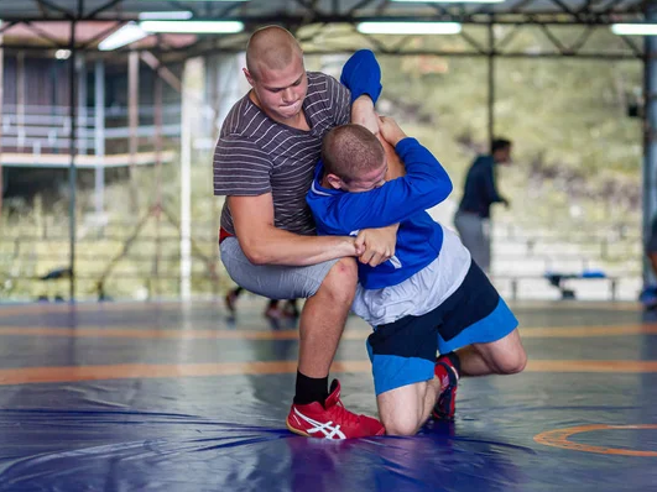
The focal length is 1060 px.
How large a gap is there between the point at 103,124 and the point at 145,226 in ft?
4.87

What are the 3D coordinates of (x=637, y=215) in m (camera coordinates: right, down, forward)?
(4.87, -0.48, 16.66)

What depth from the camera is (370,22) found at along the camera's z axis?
982 cm

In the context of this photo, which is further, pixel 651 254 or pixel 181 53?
pixel 181 53

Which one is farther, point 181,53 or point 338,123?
point 181,53

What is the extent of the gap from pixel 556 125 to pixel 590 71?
99cm

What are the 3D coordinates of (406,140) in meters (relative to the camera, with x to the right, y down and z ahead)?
(0.22, -0.30, 2.99)

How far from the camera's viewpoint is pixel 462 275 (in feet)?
10.3

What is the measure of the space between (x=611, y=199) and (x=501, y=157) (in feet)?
30.9

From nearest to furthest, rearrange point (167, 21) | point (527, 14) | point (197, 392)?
point (197, 392)
point (167, 21)
point (527, 14)

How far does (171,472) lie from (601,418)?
1.38m

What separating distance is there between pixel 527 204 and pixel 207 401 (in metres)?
13.4

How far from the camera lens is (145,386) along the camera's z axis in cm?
380

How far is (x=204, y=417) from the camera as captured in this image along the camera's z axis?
3.05 metres

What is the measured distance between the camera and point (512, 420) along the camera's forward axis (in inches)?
119

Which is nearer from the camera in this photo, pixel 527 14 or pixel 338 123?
pixel 338 123

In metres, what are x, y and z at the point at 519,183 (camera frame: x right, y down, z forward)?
(2.96, -0.97, 16.40)

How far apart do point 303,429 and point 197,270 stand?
40.9 ft

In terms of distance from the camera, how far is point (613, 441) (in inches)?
105

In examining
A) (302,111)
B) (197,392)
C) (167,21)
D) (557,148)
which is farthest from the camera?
(557,148)

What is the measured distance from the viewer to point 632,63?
16.1 meters

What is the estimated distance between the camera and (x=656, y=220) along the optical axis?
7.75 m

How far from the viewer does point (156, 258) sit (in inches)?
504
